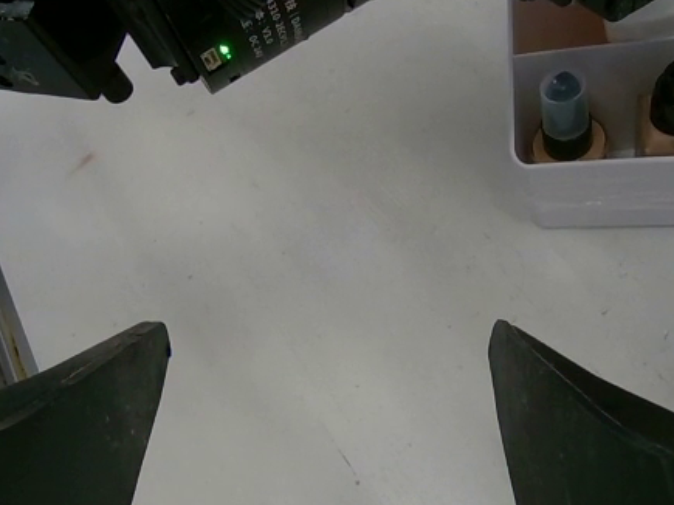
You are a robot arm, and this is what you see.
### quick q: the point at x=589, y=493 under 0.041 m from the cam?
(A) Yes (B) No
(B) No

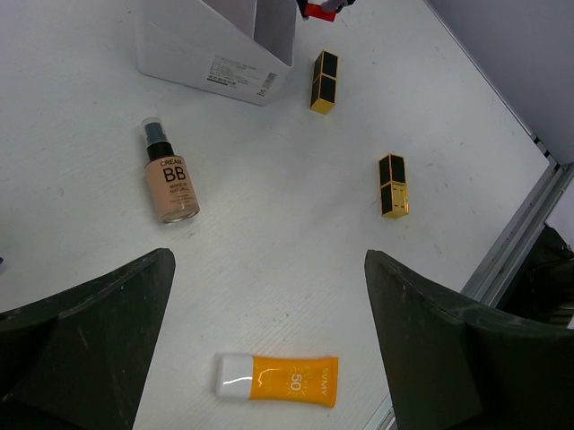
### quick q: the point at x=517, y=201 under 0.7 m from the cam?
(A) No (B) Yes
(B) Yes

